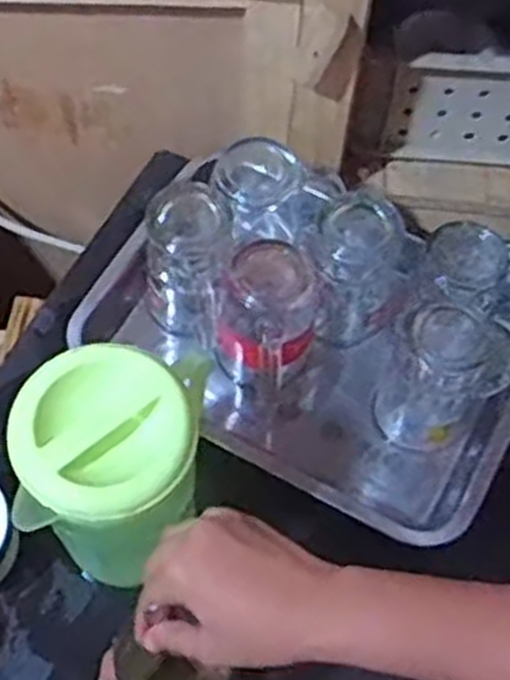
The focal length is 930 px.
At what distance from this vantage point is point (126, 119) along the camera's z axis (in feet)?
2.897

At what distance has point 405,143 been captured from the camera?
3.062 feet

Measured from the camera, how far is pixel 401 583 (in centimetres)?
50.0

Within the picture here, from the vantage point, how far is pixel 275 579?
1.640ft

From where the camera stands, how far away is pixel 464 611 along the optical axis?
19.25 inches

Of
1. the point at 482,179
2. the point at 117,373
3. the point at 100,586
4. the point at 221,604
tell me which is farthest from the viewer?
the point at 482,179

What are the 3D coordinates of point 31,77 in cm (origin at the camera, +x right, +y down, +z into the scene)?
(-20.7, -24.3, 84.3)

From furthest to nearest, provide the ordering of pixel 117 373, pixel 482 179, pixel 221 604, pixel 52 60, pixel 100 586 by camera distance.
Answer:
1. pixel 482 179
2. pixel 52 60
3. pixel 100 586
4. pixel 117 373
5. pixel 221 604

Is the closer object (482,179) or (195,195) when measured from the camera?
(195,195)

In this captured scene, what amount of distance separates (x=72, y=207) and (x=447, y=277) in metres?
0.464

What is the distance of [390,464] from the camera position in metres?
0.779

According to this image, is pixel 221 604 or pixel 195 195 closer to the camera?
pixel 221 604

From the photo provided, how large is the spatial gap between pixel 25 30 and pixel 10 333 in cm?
30.5

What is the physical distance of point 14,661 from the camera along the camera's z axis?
2.212 ft

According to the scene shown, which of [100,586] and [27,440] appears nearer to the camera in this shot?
[27,440]

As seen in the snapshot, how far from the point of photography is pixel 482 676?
1.567 ft

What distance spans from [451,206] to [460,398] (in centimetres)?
31.9

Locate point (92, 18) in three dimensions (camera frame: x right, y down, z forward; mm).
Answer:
(-139, -276, 781)

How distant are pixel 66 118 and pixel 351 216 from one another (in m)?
0.314

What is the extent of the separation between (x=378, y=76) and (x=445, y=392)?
0.320 m

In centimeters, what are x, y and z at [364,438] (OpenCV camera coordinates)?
(8.9, 8.0, 77.1)

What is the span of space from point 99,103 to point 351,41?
0.259 metres

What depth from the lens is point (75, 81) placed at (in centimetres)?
84.9
